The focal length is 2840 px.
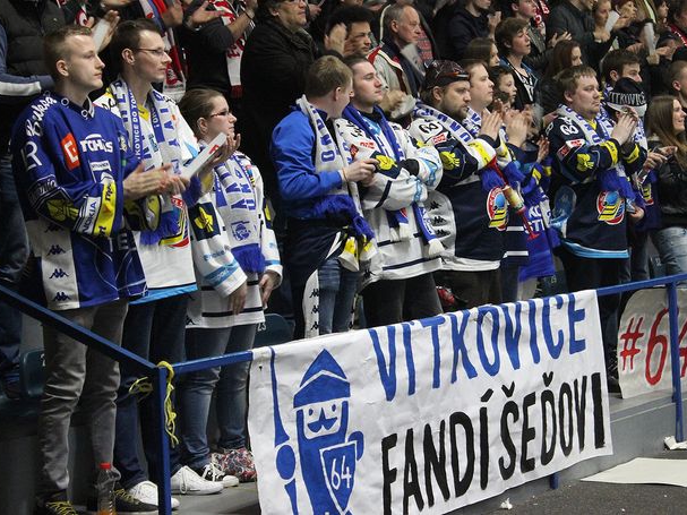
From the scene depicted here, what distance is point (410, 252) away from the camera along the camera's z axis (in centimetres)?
1541

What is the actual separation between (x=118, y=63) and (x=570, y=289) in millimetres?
6620

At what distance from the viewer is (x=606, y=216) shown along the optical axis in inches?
734

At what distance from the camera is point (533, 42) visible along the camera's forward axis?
971 inches

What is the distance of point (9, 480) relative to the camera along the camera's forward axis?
11.7 m

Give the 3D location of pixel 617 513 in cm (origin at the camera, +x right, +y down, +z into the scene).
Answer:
(130, 121, 1345)

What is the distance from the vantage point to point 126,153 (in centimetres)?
1238

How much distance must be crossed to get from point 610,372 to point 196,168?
20.7 ft

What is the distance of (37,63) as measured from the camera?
47.3 feet

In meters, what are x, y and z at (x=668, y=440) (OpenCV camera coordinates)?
(1.91, 1.08, 16.71)

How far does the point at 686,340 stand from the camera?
56.8 feet

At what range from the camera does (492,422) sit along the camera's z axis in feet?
44.0

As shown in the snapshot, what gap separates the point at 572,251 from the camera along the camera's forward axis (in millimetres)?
18777

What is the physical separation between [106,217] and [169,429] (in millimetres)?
1699

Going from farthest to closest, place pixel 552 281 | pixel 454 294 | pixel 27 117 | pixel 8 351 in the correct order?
pixel 552 281 > pixel 454 294 > pixel 8 351 > pixel 27 117

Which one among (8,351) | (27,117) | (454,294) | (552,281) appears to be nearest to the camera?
(27,117)

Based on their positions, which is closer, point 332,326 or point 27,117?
point 27,117

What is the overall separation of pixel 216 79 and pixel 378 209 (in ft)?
7.50

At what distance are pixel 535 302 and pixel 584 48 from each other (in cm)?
1136

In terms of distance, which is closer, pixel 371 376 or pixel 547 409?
pixel 371 376

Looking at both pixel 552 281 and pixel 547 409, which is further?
pixel 552 281

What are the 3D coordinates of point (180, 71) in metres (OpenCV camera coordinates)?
(-0.97, -1.11, 16.97)

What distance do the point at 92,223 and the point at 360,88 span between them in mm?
4443
